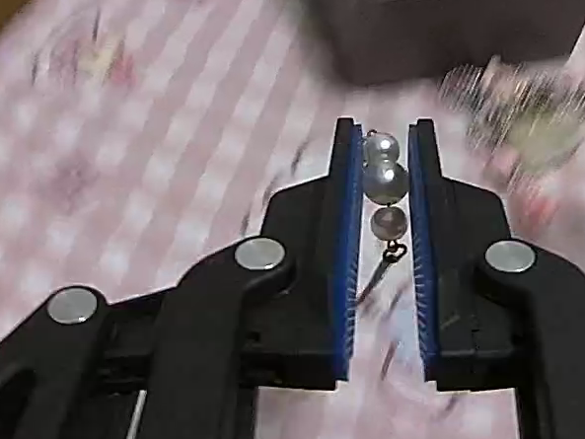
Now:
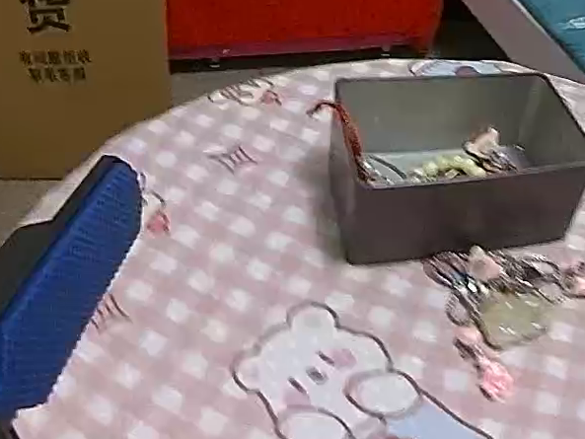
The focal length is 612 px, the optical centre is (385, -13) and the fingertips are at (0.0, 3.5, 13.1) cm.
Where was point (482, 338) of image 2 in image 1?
[518, 158]
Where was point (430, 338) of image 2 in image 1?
[460, 163]
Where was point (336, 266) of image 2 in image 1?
[339, 89]
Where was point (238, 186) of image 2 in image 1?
[207, 18]
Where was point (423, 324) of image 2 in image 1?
[449, 147]
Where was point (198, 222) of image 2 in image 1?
[168, 62]
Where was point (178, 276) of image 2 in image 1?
[153, 129]
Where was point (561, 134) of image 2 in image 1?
out of view
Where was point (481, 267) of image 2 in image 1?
[501, 81]
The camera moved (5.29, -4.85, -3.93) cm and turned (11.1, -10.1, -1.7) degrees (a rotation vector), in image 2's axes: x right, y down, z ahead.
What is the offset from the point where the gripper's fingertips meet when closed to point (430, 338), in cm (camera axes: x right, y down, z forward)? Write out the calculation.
Same point in image 1: (460, 163)
Lens distortion: significant, but it mostly cancels in the depth
Without the rotation = (460, 163) rotated by (-11.1, 10.1, 1.7) degrees = (577, 316)
Shift in x = 577 - 430 = 147 px
Pixels from centre = 577 - 385 = 192 px
Depth = (focal length * move right - pixels from centre * move ahead) / shift = (612 * 5.29 - 192 * (-3.93)) / 147 = (3237.48 - (-754.56)) / 147 = 3992.04 / 147 = 27.2 cm
Right of the camera ~ 2.3 cm
Down from the camera ~ 17.8 cm
Offset = (right, down, depth) - fingertips = (2.3, 17.8, 27.2) - (0.0, 3.5, 13.1) = (2.3, 14.3, 14.1) cm
Between the fingers? no
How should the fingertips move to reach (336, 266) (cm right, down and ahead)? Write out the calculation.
Same point in image 1: (339, 89)
Lens distortion: significant, but it mostly cancels in the depth
Without the rotation = (339, 89) rotated by (-11.1, 10.1, 1.7) degrees = (443, 217)
Shift in x = 443 - 336 = 107 px
Pixels from centre = 443 - 385 = 58 px
Depth = (focal length * move right - pixels from centre * move ahead) / shift = (612 * 5.29 - 58 * (-3.93)) / 107 = (3237.48 - (-227.94)) / 107 = 3465.42 / 107 = 32.4 cm
Right of the camera ~ -2.8 cm
Down from the camera ~ 16.0 cm
Offset = (right, down, depth) - fingertips = (-2.8, 16.0, 32.4) - (0.0, 3.5, 13.1) = (-2.8, 12.5, 19.3) cm
Between the fingers? no
